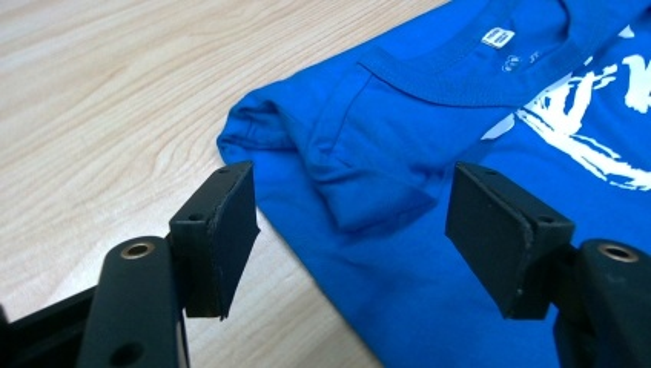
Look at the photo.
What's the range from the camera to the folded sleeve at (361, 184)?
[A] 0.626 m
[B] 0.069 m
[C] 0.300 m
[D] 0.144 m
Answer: [D]
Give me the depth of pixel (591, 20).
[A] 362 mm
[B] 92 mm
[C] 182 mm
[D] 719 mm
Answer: [C]
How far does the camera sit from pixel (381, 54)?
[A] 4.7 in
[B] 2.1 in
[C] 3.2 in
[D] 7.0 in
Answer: [D]
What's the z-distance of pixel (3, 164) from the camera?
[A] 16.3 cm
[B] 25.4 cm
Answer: [A]
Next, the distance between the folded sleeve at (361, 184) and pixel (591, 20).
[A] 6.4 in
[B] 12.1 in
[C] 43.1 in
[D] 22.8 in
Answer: [A]
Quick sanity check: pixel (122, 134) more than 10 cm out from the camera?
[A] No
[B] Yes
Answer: [B]
